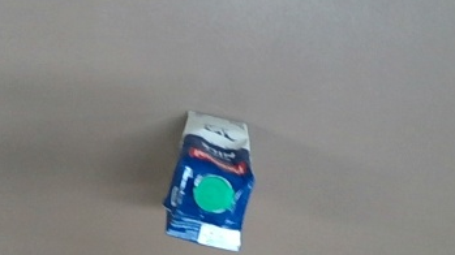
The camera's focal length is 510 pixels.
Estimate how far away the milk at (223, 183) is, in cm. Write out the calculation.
Physical size ≈ 6.9 cm
Edges: (175, 173), (250, 189)
Apparent size = sqrt((250 - 175)^2 + (189 - 173)^2) = 77 px
Distance from the camera = focal length * physical size / apparent size = 510 * 6.9 / 77 = 45.7 cm
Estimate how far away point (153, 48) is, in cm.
62.1
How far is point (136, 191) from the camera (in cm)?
65.6
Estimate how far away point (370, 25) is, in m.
0.610
